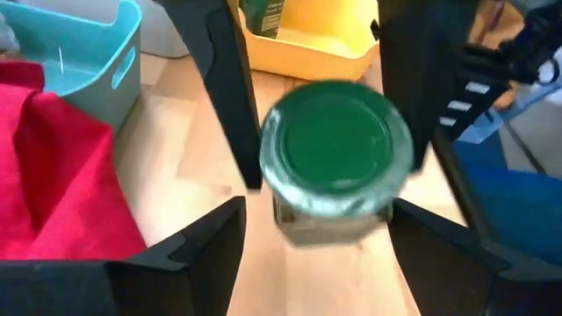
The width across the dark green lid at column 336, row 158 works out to 42 millimeters.
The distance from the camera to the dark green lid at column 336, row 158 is 79 millimeters.
